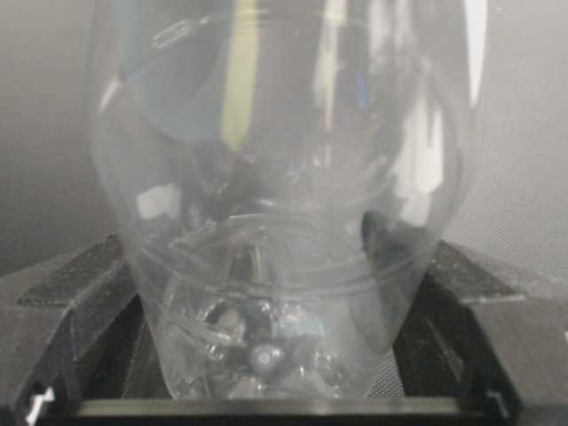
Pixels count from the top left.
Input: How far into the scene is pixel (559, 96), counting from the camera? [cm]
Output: Estimated at 17.5 cm.
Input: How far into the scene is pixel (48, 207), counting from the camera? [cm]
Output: Estimated at 16.2 cm.
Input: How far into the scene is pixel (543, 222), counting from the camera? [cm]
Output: Estimated at 16.1 cm.
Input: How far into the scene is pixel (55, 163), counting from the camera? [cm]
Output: Estimated at 16.9 cm.
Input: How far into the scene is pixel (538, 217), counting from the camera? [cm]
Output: Estimated at 16.2 cm.
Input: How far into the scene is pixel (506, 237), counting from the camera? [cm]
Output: Estimated at 16.1 cm.
